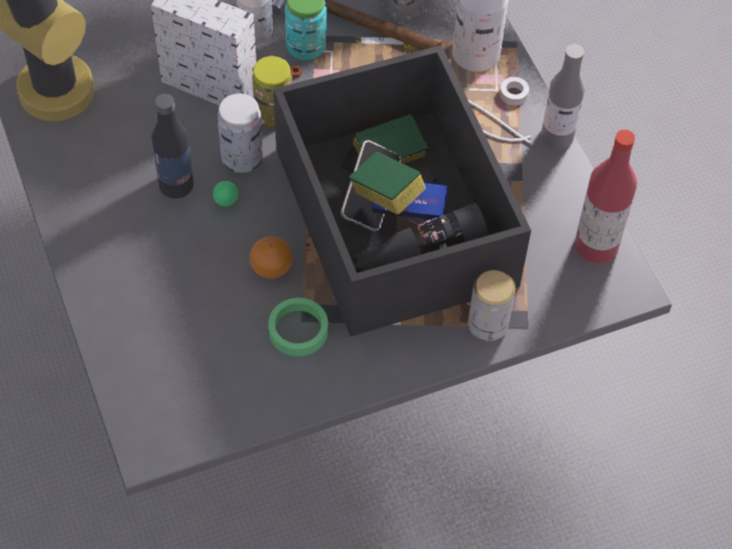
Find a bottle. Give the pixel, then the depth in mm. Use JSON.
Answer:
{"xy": [427, 238], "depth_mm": 2535}

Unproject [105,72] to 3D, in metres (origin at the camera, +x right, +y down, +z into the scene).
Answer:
(-0.472, -0.366, 2.841)

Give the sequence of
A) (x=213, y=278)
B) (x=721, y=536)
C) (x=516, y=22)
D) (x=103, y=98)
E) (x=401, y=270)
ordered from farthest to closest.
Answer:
1. (x=516, y=22)
2. (x=721, y=536)
3. (x=103, y=98)
4. (x=213, y=278)
5. (x=401, y=270)

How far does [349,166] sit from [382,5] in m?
0.39

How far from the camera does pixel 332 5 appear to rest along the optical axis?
2.91 m

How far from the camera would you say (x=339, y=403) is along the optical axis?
8.185 feet

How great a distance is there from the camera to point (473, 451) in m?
3.24

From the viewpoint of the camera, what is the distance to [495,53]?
111.68 inches

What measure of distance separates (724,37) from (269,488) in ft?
5.33

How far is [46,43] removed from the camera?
102.47 inches

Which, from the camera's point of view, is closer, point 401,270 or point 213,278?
point 401,270

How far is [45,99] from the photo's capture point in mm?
2762

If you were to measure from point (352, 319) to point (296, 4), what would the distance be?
0.61 metres

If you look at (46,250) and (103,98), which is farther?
(103,98)

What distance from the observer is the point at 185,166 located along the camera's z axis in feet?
8.65

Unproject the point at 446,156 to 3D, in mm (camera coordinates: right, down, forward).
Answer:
(142, -208, 2754)

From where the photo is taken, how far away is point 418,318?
2580 millimetres

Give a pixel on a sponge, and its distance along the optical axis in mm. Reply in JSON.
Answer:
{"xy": [387, 182], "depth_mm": 2527}

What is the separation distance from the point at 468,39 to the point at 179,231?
62.2 cm
